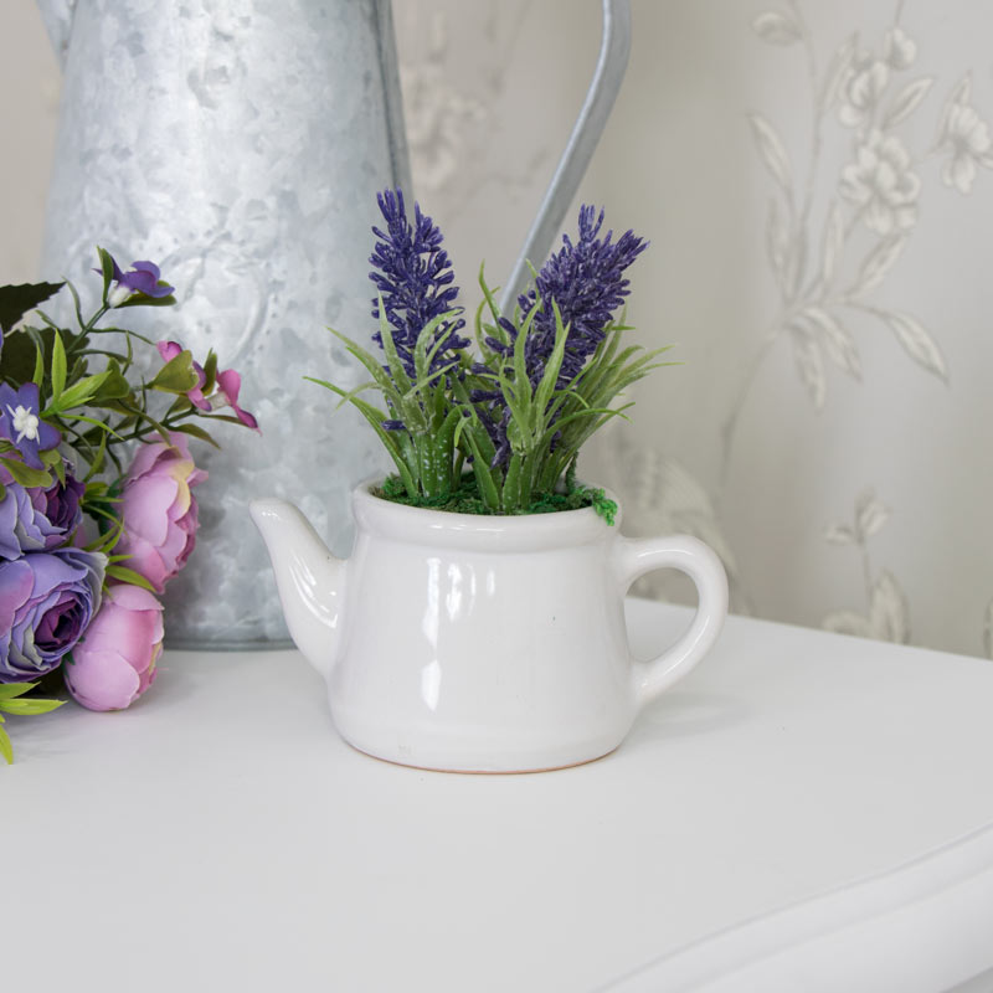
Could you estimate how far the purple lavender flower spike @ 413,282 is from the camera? 55.3 cm
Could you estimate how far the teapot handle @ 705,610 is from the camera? 58.8 cm
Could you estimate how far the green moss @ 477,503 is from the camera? 57.1 cm
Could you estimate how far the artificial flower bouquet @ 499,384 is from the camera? 55.4 cm
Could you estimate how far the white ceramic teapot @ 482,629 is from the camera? 54.9 cm
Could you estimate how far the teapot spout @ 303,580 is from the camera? 59.0 cm
